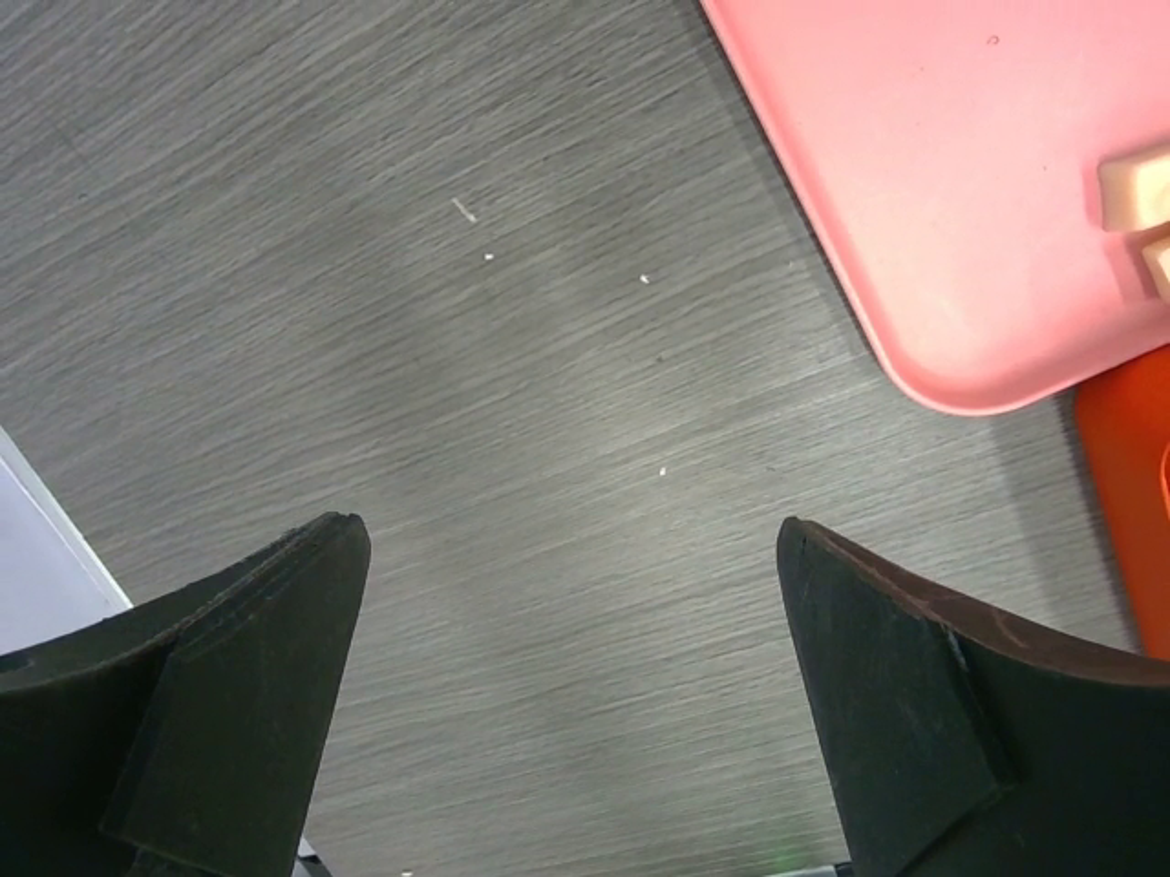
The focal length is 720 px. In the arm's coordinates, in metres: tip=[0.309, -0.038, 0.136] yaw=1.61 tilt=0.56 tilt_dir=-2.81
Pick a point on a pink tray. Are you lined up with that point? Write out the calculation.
Pink tray: pixel (940, 132)
Where the gripper would land: (632, 382)
Offset right in the image ≈ 0.092 m
Offset up in the image ≈ 0.084 m
Image right, in the arm's axes = (cos(yaw), sin(yaw)) = (cos(1.61), sin(1.61)) = (-0.039, 0.999)
Image up, in the arm's axes = (-sin(yaw), cos(yaw)) = (-0.999, -0.039)
Move = offset right × image right + offset up × image up = 0.092 × (-0.039, 0.999) + 0.084 × (-0.999, -0.039) = (-0.088, 0.089) m
Goal = tip + move = (0.309, -0.038) + (-0.088, 0.089) = (0.221, 0.051) m
Length of the move = √((-0.088)² + 0.089²) = 0.125 m
Lined up (within 0.02 m)? 0.125 ≥ 0.02, so no
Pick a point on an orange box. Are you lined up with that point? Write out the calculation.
Orange box: pixel (1123, 406)
Where the gripper would land: (632, 382)
Offset right in the image ≈ 0.149 m
Offset up in the image ≈ 0.007 m, ignoring height (the point only appears below the landing spot because of the viewpoint)
Image right, in the arm's axes = (cos(yaw), sin(yaw)) = (cos(1.61), sin(1.61)) = (-0.039, 0.999)
Image up, in the arm's axes = (-sin(yaw), cos(yaw)) = (-0.999, -0.039)
Move = offset right × image right + offset up × image up = 0.149 × (-0.039, 0.999) + 0.007 × (-0.999, -0.039) = (-0.013, 0.149) m
Goal = tip + move = (0.309, -0.038) + (-0.013, 0.149) = (0.296, 0.111) m
Length of the move = √((-0.013)² + 0.149²) = 0.150 m
Lined up (within 0.02 m)? 0.150 ≥ 0.02, so no
